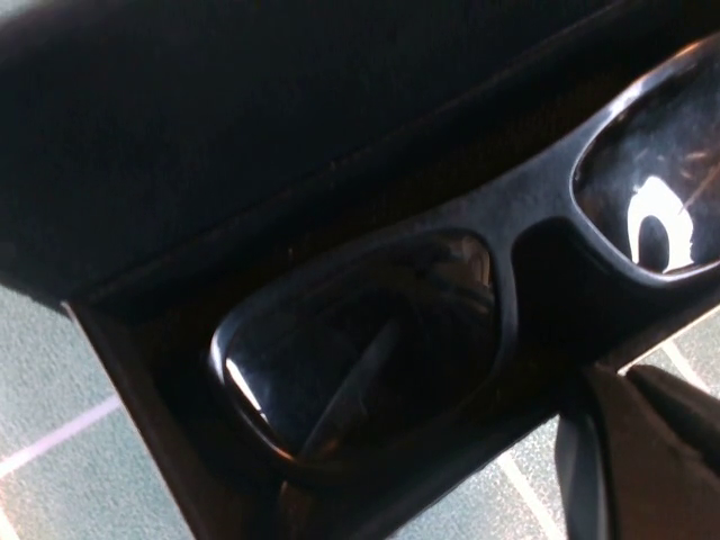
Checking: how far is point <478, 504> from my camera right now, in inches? Its depth is about 5.9 inches.
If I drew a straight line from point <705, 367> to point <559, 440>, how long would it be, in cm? It's about 6.5 centimeters.
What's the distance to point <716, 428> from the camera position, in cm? Approximately 9.0 centimeters.
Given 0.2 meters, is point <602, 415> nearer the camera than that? Yes.
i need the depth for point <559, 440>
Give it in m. 0.116 meters, roughly.
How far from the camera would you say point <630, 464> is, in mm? I'd estimate 82 millimeters.
